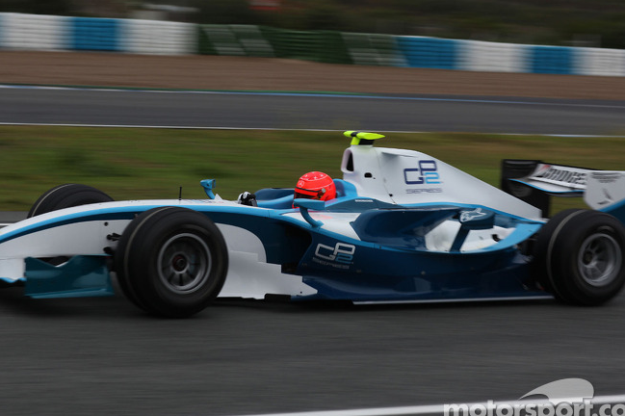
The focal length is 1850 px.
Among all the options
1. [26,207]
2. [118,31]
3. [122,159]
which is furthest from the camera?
[118,31]

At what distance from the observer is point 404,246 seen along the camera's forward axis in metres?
12.2

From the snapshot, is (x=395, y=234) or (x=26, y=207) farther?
(x=26, y=207)

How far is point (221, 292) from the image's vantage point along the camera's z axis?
447 inches

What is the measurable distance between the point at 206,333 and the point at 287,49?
41.1 metres

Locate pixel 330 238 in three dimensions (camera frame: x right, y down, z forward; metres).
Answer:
(0.12, 0.19, 11.64)

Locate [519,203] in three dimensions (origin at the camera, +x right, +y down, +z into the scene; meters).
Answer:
(1.57, -0.03, 14.02)

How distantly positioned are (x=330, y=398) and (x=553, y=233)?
14.3ft

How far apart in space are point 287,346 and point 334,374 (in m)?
0.86

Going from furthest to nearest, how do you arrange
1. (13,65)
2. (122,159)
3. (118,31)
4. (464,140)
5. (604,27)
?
1. (604,27)
2. (118,31)
3. (13,65)
4. (464,140)
5. (122,159)

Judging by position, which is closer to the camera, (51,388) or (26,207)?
(51,388)

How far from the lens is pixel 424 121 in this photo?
32809mm

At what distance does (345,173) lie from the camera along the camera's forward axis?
13.4 metres

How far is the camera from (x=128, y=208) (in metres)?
11.0

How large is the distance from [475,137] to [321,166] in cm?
672

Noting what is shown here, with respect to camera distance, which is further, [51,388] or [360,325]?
[360,325]

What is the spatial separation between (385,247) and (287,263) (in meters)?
0.71

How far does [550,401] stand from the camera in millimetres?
8921

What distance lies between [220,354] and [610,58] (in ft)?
156

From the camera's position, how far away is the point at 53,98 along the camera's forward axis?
1273 inches

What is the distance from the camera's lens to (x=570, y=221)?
12.6m

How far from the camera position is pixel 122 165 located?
22.4 meters

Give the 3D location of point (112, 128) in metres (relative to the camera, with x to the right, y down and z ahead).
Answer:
(-2.92, -1.16, 26.94)
